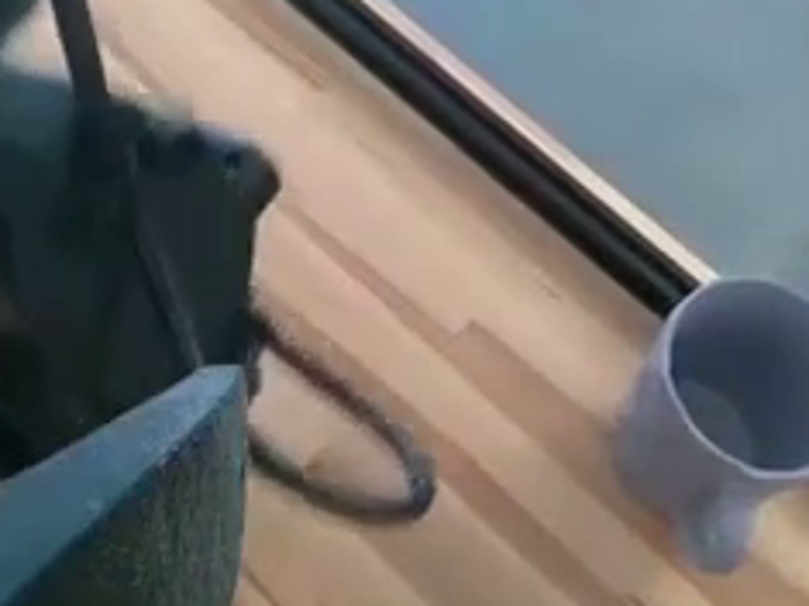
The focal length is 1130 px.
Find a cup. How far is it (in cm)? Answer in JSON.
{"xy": [748, 401], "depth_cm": 50.4}
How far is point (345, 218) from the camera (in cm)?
56.5
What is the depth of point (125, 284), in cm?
25.7
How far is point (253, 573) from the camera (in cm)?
47.0
